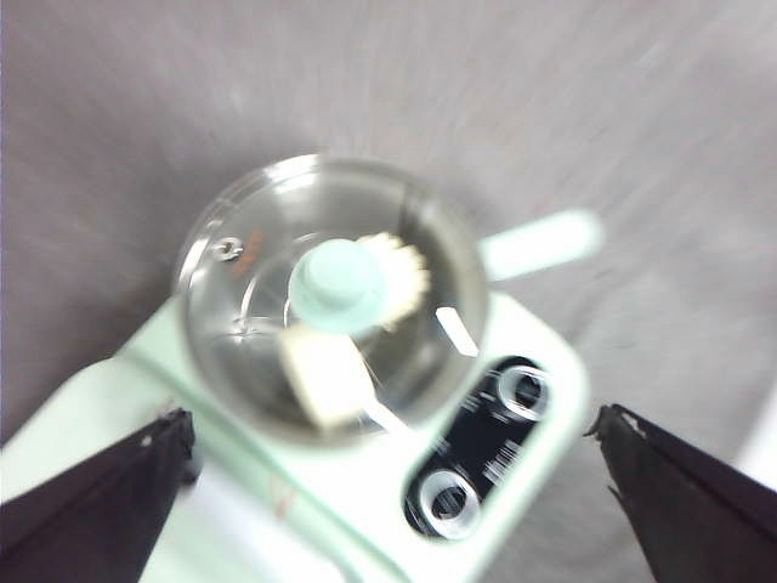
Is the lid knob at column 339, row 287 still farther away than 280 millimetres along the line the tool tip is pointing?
No
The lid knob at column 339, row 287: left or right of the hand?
left
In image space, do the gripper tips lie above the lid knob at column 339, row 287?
No
